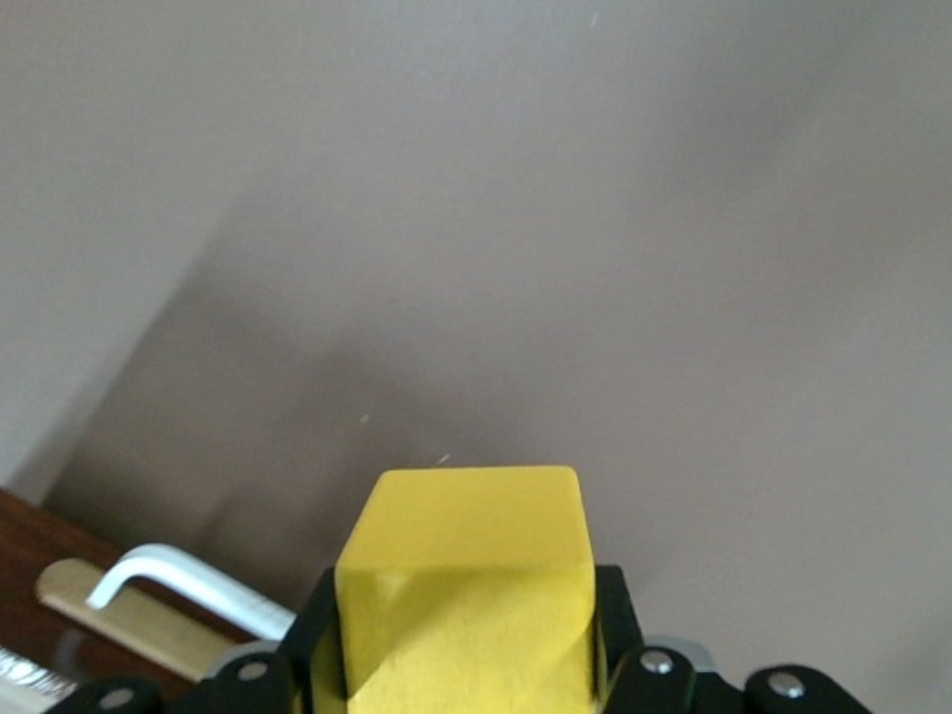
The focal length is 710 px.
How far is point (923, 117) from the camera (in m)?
0.411
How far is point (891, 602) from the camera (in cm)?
50.0
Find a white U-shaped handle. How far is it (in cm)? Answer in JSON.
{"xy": [164, 564], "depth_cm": 28.9}
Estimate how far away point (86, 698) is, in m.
0.105
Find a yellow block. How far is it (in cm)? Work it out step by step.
Pixel: (467, 564)
Opposite edges: (342, 622), (591, 622)
Size in the image = 591 - 342 = 249 px
Real size ≈ 4.8 cm
Depth = focal length · real size / size in the image = 710 · 4.8 / 249 = 13.7 cm
